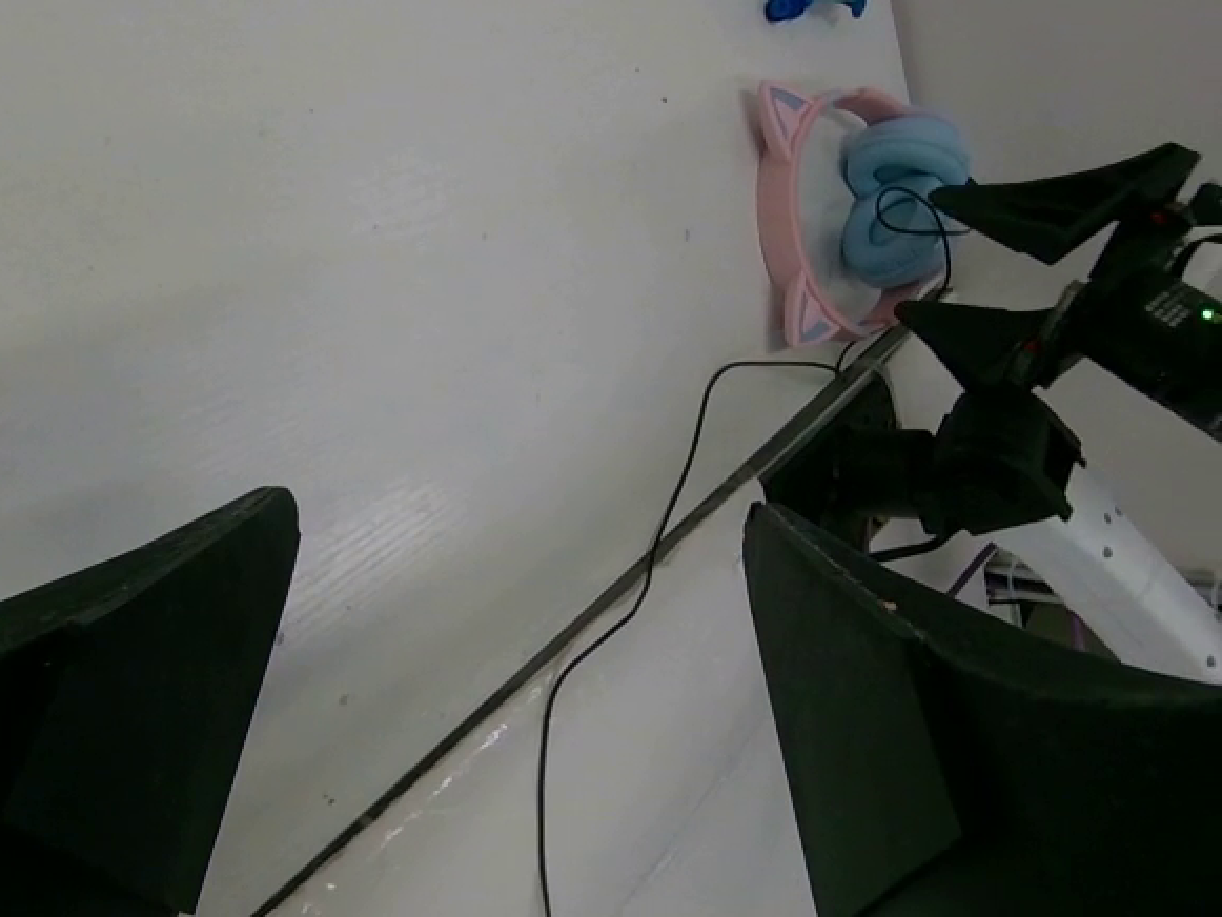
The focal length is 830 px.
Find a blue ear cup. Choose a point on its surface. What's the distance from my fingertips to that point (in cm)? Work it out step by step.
Where the fingertips would meet: at (515, 512), depth ≈ 14.9 cm
Blue ear cup: at (915, 154), depth ≈ 59.3 cm
Ahead = object depth - fingertip depth = 59.3 - 14.9 = 44.4 cm
Right of the fingertips ≈ 27.1 cm
Down from the fingertips ≈ -20.8 cm
Distance = √(ahead² + right² + down²) = √(44.4² + 27.1² + (-20.8)²) = 56.0 cm
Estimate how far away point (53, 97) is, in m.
0.254
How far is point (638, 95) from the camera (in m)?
0.460
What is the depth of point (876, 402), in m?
0.644
